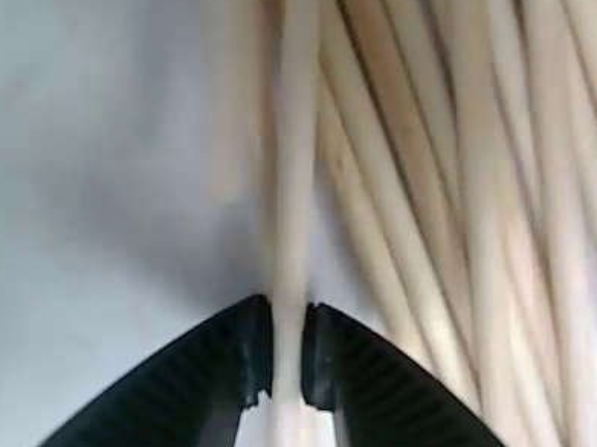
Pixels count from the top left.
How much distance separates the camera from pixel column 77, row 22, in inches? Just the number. 4.5
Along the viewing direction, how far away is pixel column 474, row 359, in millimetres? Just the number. 133
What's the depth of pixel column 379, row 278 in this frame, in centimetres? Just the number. 12.9
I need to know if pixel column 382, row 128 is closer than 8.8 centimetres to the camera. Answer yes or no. No.
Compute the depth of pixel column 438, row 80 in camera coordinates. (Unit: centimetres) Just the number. 12.1
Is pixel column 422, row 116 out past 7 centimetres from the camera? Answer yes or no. Yes.
